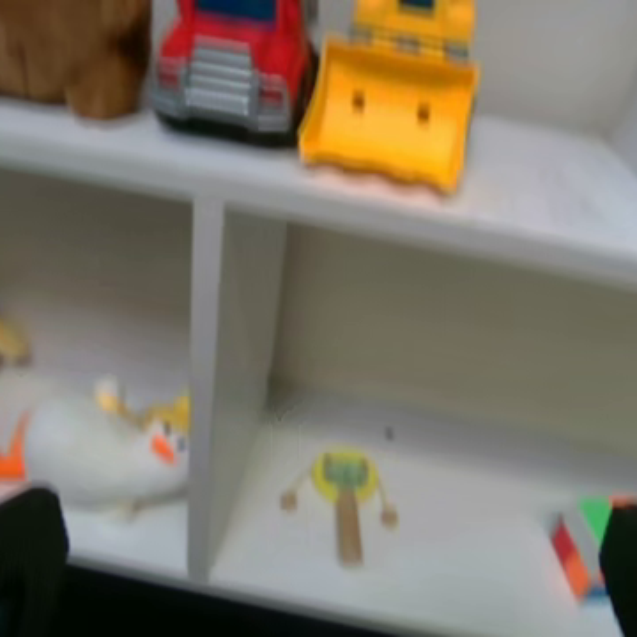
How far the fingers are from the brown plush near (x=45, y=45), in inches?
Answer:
10.8in
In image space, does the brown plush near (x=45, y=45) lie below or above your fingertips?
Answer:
above
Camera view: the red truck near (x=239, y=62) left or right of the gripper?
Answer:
left
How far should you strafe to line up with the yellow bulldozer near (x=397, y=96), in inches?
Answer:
right by 0.9in
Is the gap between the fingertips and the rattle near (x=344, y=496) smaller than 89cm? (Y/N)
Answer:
Y
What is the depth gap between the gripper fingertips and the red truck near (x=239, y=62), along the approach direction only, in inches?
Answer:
8.6in
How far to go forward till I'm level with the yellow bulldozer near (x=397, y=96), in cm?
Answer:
22.4cm
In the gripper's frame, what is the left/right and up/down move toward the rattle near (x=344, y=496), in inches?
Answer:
left by 0.1in, then down by 9.9in
